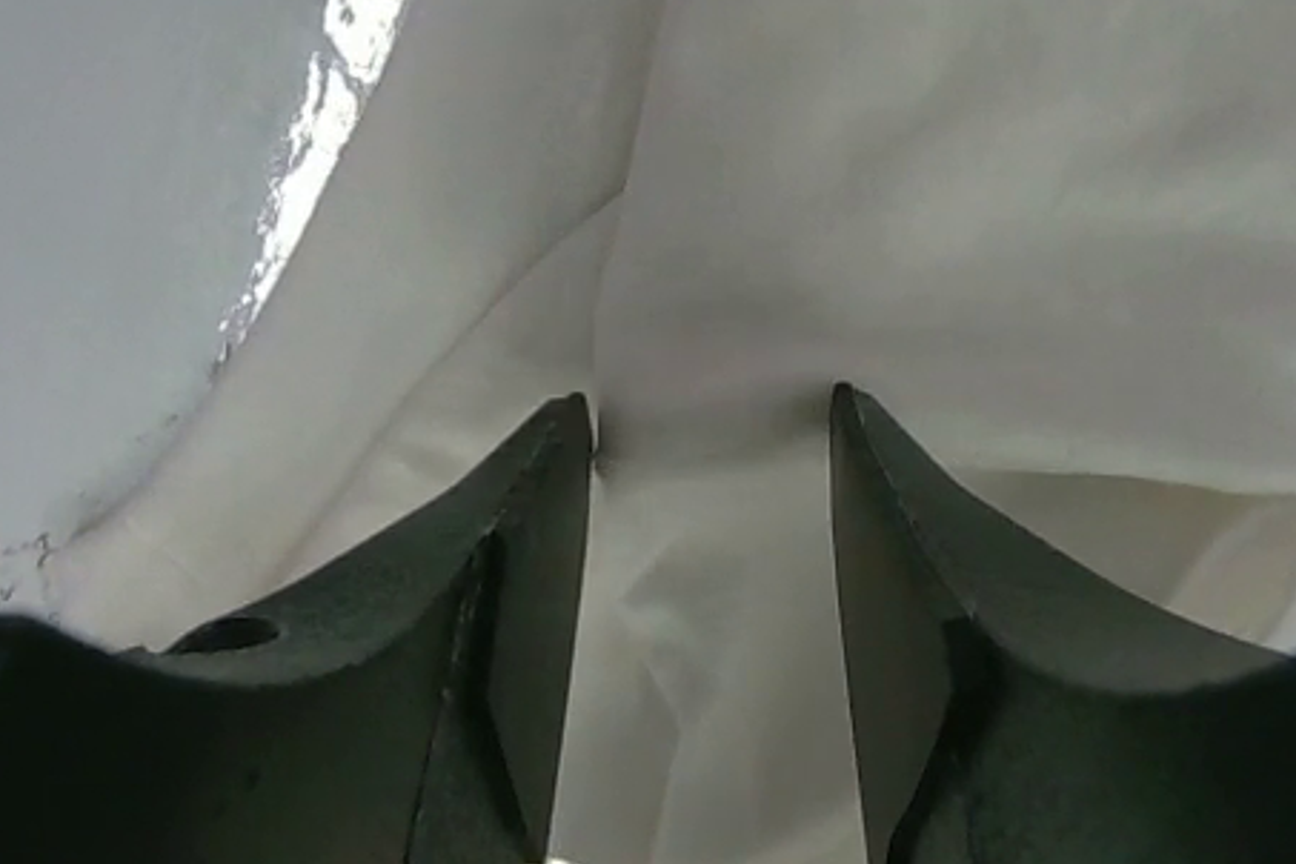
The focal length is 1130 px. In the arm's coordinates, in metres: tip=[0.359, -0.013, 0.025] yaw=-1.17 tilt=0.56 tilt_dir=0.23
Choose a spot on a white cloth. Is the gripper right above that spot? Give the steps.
White cloth: at (1117, 87)
Going straight down, the gripper lands at: (704, 424)
Gap right in the image ≈ 0.051 m
Gap up in the image ≈ 0.044 m
Image right, in the arm's axes = (cos(yaw), sin(yaw)) = (cos(-1.17), sin(-1.17)) = (0.390, -0.921)
Image up, in the arm's axes = (-sin(yaw), cos(yaw)) = (0.921, 0.390)
Move = gap right × image right + gap up × image up = 0.051 × (0.390, -0.921) + 0.044 × (0.921, 0.390) = (0.060, -0.030) m
Goal = tip + move = (0.359, -0.013) + (0.060, -0.030) = (0.419, -0.043) m
Distance to move = √(0.060² + (-0.030)²) = 0.067 m
Lined up (within 0.02 m)? 0.067 ≥ 0.02, so no
